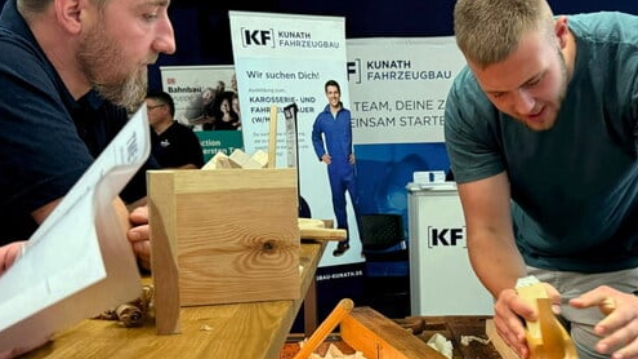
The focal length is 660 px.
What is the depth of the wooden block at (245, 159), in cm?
121.6
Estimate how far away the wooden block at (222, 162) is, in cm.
116.2
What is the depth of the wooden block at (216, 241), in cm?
98.1
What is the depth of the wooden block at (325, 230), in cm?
150.0
